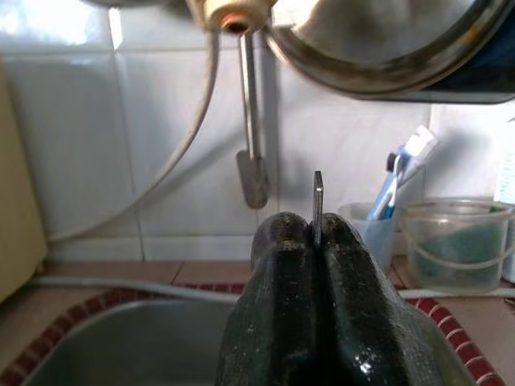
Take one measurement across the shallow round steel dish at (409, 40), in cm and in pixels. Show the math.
Actual span: about 22.4 cm
Edges: (268, 40), (486, 40)
Span in the image = 486 - 268 = 218 px
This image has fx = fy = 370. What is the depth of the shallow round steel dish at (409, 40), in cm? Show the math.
Distance from the camera = focal length * actual span / span in the image = 370 * 22.4 / 218 = 38.0 cm
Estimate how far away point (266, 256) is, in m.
0.076
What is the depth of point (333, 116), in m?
0.451
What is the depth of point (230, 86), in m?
0.437
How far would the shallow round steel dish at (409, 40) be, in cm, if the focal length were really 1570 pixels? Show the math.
Distance from the camera = focal length * actual span / span in the image = 1570 * 22.4 / 218 = 161.3 cm
